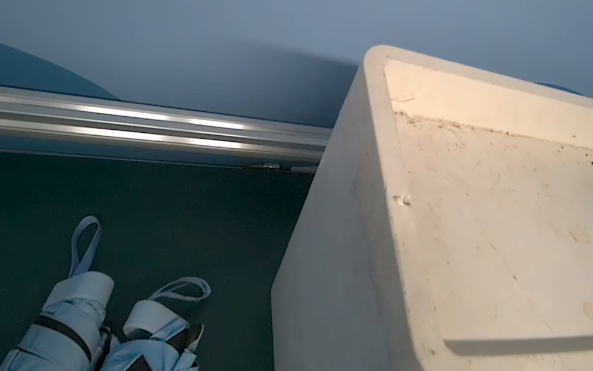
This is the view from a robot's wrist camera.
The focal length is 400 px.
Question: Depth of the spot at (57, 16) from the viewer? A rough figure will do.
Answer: approx. 40 cm

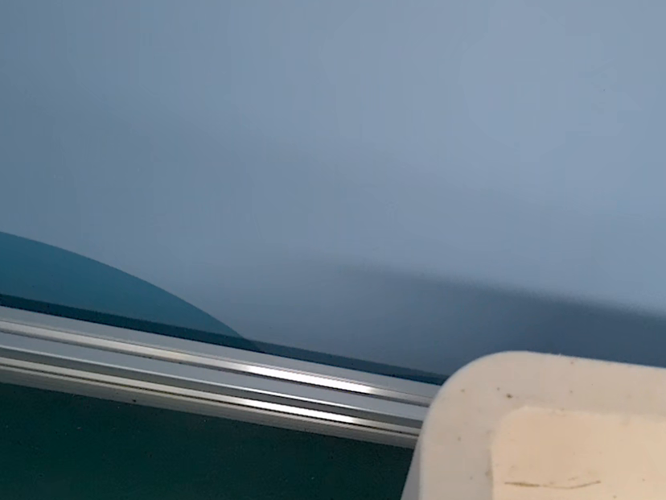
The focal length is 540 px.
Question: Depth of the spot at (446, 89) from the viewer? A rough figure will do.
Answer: approx. 27 cm

